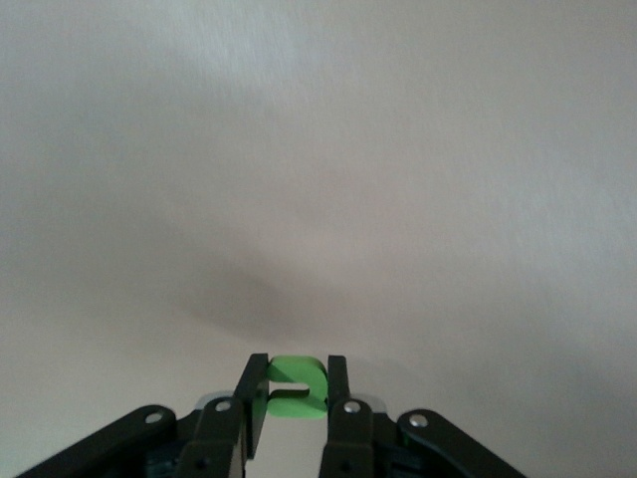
Prompt: At what distance from the camera does point (376, 431) appear?
Response: 0.113 meters.

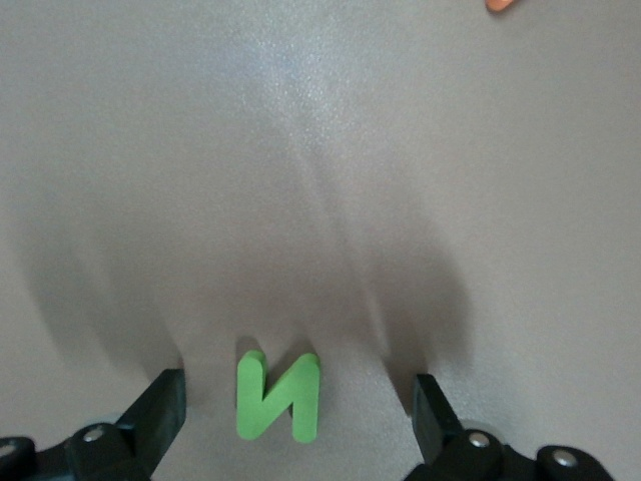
Prompt: At what distance from the camera does point (196, 355) appear?
Response: 0.147 meters.

